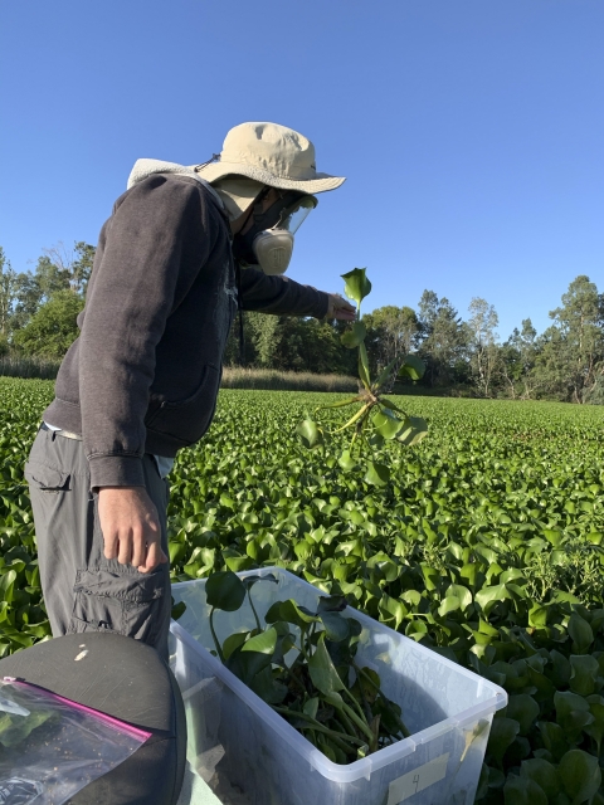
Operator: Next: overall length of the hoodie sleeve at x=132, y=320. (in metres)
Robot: 0.52
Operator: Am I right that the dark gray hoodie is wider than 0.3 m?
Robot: yes
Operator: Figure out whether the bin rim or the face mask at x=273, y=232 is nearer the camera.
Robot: bin rim
